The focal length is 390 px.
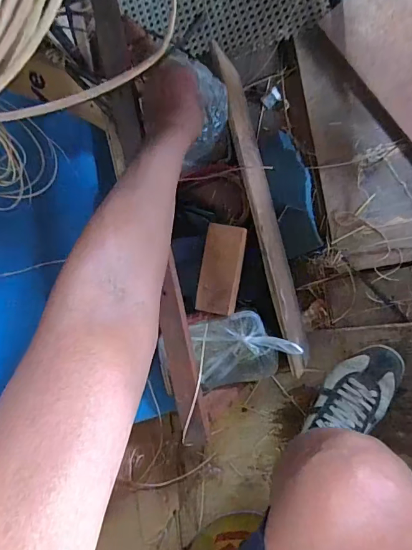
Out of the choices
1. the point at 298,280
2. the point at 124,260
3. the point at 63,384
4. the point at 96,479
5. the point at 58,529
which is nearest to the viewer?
the point at 58,529

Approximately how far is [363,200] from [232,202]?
0.228m

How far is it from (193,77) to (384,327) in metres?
0.509

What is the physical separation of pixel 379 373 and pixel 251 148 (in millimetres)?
427

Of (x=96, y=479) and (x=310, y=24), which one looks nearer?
(x=96, y=479)

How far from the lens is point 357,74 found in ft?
2.111

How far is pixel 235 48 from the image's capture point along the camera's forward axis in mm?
738

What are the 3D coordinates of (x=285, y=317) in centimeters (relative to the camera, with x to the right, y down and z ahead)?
(11.7, 6.3, 57.8)

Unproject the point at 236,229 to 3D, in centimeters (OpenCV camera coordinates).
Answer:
(4.5, -6.7, 57.2)

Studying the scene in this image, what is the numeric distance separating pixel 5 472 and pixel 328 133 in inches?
26.86

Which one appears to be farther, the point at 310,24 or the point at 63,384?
the point at 310,24

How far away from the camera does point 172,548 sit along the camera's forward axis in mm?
752

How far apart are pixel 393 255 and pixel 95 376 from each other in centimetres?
59.3

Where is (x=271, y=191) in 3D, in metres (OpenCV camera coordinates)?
(0.116, -0.148, 0.686)

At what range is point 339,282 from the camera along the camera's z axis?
69.3cm

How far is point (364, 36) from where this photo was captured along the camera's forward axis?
0.643 m

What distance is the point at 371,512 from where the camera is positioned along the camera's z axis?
0.233m

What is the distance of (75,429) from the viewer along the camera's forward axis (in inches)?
7.52

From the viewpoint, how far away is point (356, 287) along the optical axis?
2.250ft

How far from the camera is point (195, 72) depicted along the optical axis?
1.714 feet

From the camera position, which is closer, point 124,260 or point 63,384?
point 63,384

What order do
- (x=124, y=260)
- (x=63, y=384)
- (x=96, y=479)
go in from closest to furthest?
(x=96, y=479)
(x=63, y=384)
(x=124, y=260)

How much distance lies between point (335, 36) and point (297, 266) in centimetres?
39.9
